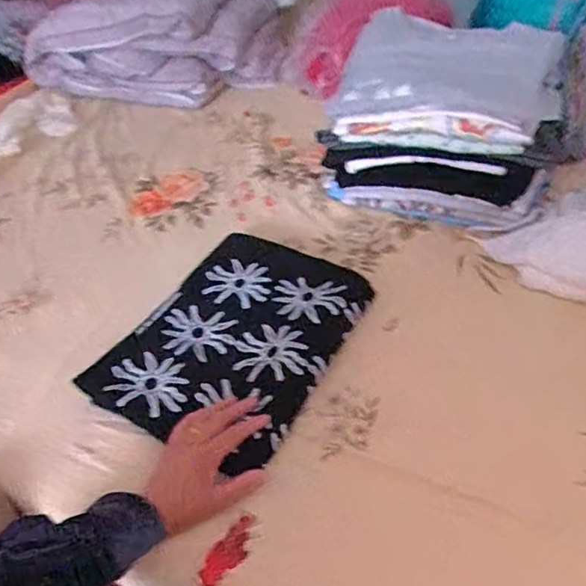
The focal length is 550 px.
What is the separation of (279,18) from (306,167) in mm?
743

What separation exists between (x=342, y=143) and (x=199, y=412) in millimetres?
491

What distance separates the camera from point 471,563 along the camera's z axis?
473mm

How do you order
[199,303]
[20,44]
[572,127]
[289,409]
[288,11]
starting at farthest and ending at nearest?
1. [20,44]
2. [288,11]
3. [572,127]
4. [199,303]
5. [289,409]

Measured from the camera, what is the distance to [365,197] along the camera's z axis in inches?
35.31

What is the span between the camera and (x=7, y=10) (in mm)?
1717

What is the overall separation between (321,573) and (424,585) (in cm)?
9.0

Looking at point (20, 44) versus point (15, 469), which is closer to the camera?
point (15, 469)

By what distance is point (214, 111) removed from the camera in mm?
1283

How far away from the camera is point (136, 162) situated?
1.099m

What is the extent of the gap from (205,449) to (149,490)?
0.217 feet

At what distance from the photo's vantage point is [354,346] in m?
0.667

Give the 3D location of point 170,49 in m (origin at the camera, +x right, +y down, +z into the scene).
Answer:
(-0.273, -0.544, 1.234)

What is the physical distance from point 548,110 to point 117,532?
0.770 metres

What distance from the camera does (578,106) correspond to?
3.124 feet

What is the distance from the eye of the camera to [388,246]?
0.823m

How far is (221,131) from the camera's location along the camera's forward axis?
1324 mm

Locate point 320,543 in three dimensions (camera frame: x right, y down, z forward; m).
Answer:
(0.025, 0.231, 0.501)

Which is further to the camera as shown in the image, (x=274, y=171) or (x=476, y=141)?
(x=274, y=171)

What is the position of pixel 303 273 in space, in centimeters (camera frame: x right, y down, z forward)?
(1.4, -2.7, 75.2)

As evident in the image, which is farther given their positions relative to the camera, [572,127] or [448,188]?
[572,127]

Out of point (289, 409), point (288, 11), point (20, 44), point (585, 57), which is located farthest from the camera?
point (20, 44)

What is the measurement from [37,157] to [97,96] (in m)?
0.310
